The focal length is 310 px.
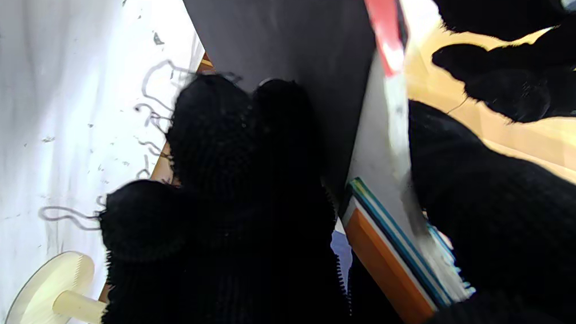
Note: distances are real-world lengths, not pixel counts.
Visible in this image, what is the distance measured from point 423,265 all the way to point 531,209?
0.030 meters

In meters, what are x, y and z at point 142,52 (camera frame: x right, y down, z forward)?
(-0.144, -0.109, 0.321)

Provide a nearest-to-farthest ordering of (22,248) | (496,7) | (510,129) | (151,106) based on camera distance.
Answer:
(496,7) < (22,248) < (151,106) < (510,129)

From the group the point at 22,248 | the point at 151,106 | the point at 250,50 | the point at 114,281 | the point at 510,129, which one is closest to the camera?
the point at 114,281

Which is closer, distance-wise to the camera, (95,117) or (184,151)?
(184,151)

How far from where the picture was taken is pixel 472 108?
52.4 centimetres

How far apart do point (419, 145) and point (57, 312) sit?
0.366m

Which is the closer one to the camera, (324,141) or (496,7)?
(324,141)

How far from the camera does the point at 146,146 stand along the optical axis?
391 millimetres

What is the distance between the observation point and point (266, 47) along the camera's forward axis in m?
0.109

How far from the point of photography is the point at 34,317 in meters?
0.278

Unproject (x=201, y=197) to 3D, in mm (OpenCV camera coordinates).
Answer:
(-21, 9, 78)

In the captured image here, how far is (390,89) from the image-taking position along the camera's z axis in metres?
0.066

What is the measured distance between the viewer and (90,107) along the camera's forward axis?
27.6 cm

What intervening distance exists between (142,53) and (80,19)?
8.6cm

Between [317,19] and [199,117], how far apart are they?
37 mm

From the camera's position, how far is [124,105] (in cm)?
32.1

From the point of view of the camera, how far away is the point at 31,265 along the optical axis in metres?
0.270

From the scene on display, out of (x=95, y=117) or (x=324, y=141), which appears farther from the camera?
(x=95, y=117)

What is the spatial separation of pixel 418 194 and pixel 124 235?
7.2 cm

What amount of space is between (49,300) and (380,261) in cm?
32.9

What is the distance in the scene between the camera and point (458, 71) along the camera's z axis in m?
0.167

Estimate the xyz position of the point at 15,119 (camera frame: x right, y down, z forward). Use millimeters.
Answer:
(-178, -28, 213)
